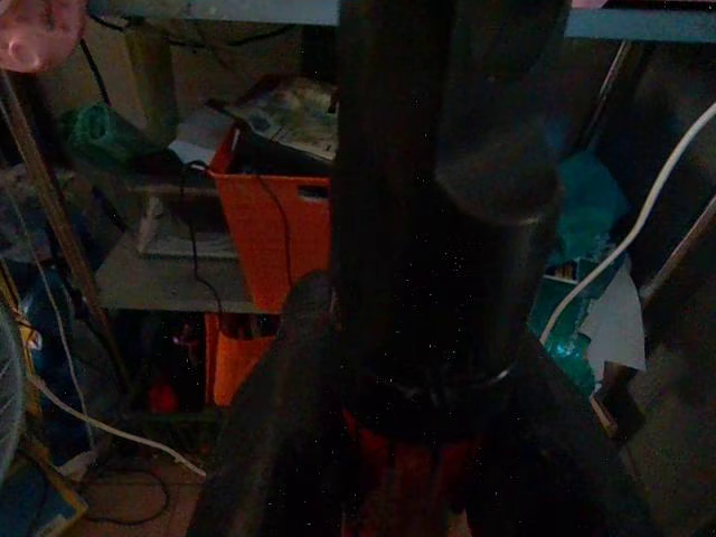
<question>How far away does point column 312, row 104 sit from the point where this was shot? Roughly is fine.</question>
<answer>57 centimeters</answer>
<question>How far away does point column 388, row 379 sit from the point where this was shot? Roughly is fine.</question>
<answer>6 centimeters</answer>
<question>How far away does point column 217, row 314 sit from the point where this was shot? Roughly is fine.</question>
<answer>64 centimeters</answer>
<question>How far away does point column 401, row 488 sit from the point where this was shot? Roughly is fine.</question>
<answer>6 centimeters</answer>
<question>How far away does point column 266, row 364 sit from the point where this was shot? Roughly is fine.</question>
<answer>7 centimeters</answer>
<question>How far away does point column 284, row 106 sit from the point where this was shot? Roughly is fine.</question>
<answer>56 centimeters</answer>
